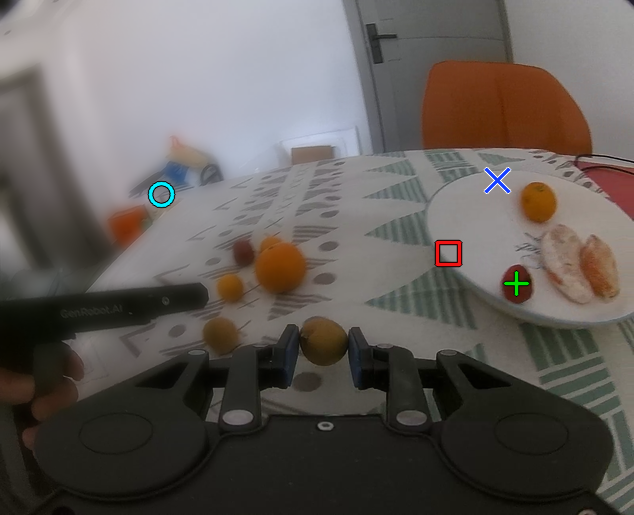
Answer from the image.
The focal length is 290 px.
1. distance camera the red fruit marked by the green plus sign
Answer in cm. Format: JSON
{"value_cm": 16.1}
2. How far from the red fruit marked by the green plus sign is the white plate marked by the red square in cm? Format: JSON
{"value_cm": 5.1}
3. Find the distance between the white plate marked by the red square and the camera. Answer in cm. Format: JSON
{"value_cm": 18.5}
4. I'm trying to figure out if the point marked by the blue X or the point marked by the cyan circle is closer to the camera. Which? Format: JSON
{"value": "point marked by the blue X"}
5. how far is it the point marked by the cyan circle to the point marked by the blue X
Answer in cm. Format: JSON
{"value_cm": 206.2}
